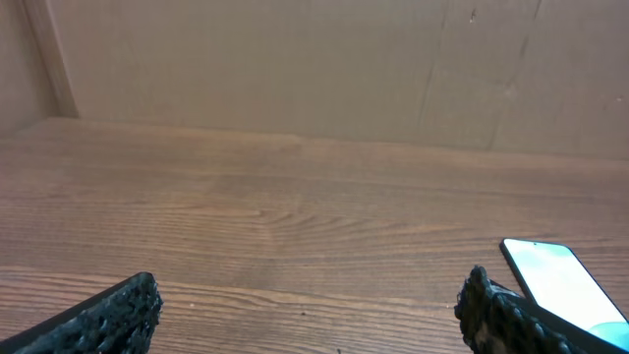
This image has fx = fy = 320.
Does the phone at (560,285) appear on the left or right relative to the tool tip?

right

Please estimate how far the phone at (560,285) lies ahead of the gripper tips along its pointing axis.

roughly 16.5 centimeters

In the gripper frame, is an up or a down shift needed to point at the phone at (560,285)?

down

